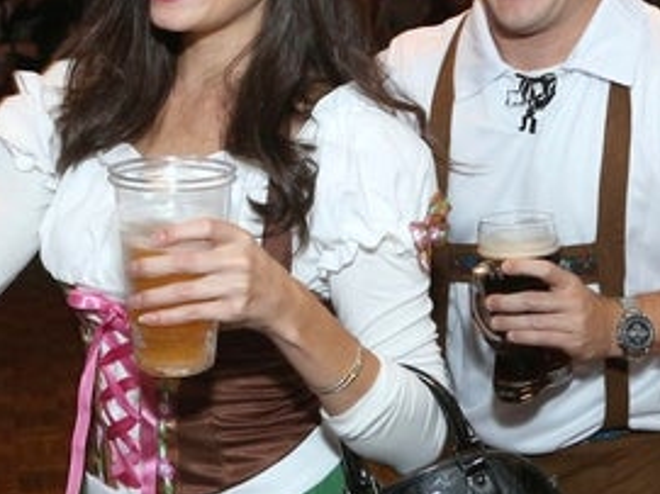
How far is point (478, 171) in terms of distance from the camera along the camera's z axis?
220cm

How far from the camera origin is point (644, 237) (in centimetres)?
215

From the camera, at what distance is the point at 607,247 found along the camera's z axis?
6.92ft

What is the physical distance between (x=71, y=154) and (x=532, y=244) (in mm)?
578

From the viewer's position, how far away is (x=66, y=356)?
6392 millimetres

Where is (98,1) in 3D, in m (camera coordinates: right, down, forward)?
(-0.30, -0.32, 1.91)

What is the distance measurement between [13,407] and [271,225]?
13.8 feet

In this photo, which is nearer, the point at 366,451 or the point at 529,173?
the point at 366,451

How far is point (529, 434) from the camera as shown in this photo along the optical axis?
2.19 metres

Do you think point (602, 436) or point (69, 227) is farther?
point (602, 436)

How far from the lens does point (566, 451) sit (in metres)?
2.20

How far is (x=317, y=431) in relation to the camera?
1.72 m

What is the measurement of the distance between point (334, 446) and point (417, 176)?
1.09ft

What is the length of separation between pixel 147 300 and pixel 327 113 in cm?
42

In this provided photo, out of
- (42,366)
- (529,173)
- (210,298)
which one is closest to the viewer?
(210,298)

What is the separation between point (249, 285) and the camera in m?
1.36

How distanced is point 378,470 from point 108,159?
498 millimetres

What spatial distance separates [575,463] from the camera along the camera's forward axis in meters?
2.20

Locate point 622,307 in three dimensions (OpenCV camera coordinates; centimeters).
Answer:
(39, 8, 194)

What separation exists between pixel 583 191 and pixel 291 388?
66 centimetres

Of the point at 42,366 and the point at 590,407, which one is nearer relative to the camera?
the point at 590,407

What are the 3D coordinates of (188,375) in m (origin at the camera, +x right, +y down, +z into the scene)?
(-0.14, 0.13, 1.51)

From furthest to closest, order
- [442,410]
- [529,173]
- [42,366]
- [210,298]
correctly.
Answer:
[42,366] → [529,173] → [442,410] → [210,298]
